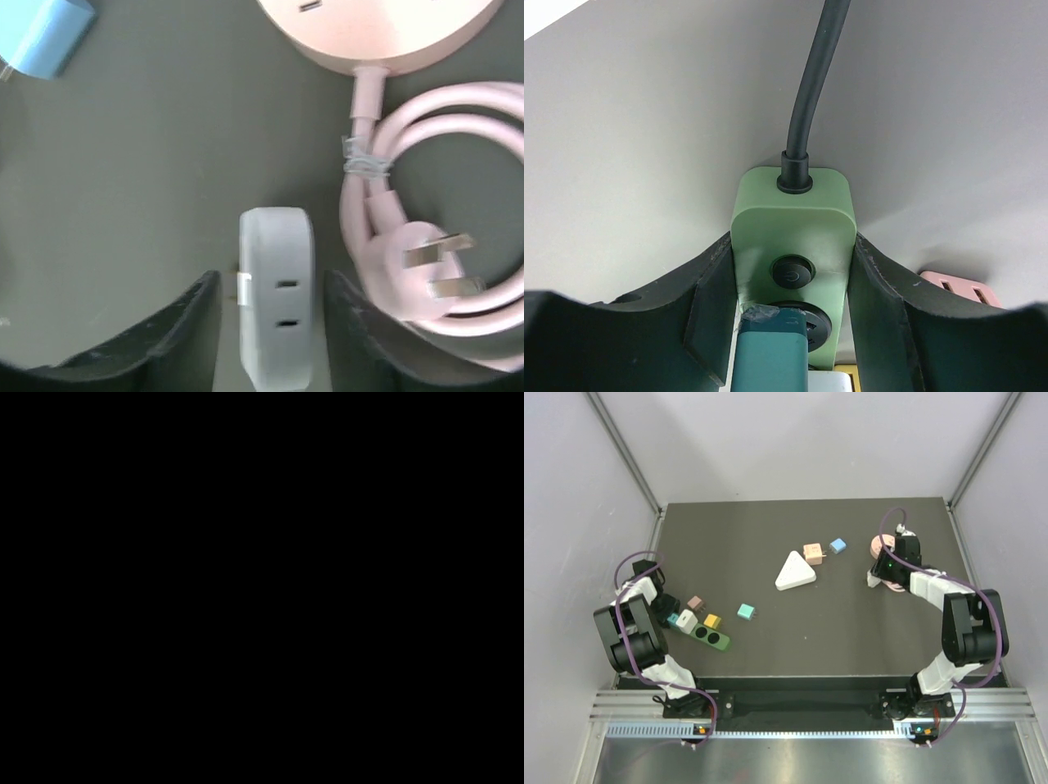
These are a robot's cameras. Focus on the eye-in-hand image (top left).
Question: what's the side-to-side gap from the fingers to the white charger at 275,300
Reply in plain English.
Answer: Measured sideways from the fingers, the position of the white charger at 275,300 is 0.1 cm right.

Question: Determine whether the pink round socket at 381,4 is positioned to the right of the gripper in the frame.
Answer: Yes.

